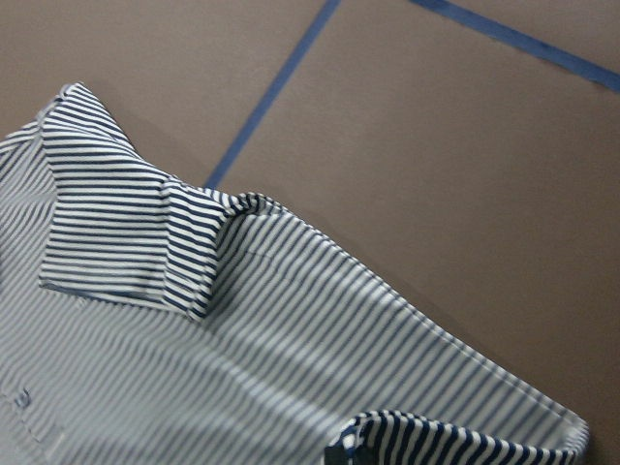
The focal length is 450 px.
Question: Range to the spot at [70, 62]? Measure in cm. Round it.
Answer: Roughly 40 cm from the viewpoint.

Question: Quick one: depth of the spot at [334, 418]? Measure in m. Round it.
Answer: That's 0.26 m.

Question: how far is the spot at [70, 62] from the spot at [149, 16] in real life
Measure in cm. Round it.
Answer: Somewhere around 9 cm.

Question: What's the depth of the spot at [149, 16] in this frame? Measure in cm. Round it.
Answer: Close to 38 cm.

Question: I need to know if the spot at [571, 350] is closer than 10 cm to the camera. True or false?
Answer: False.

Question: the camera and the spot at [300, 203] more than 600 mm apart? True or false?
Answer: False.

